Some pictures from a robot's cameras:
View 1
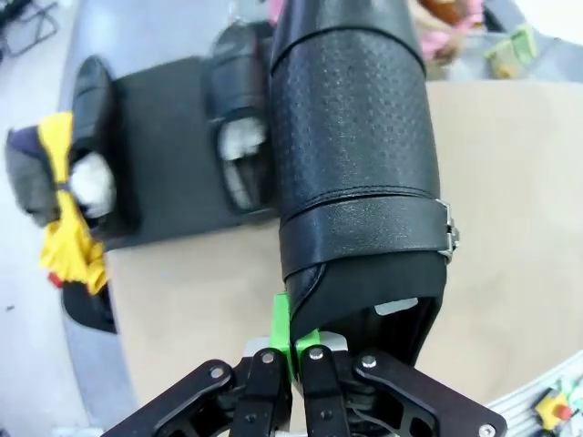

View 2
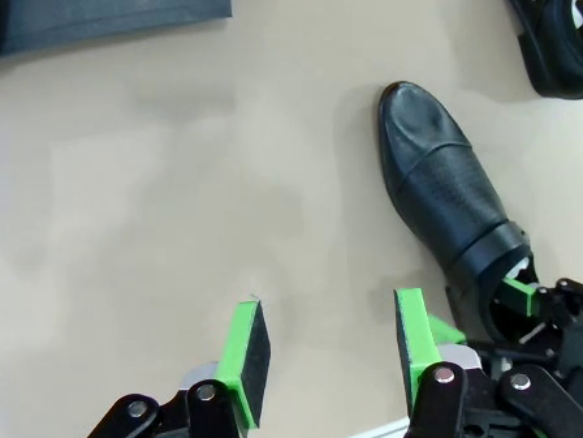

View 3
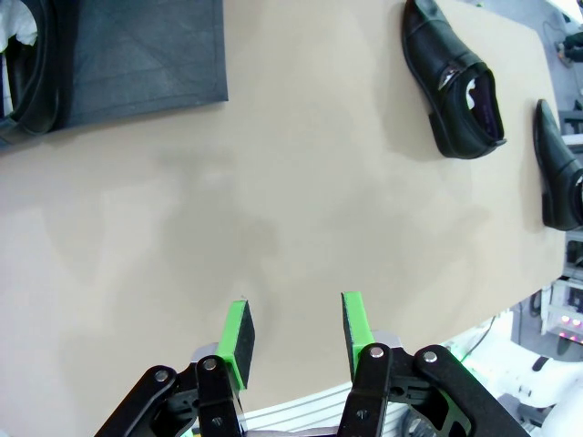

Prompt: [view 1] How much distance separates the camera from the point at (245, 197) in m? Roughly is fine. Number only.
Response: 0.40

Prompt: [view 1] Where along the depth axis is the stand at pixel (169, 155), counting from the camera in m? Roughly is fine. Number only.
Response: 0.43

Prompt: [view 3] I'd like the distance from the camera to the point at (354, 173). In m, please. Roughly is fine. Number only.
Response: 0.42

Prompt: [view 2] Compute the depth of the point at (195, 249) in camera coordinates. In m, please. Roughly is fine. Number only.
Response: 0.38

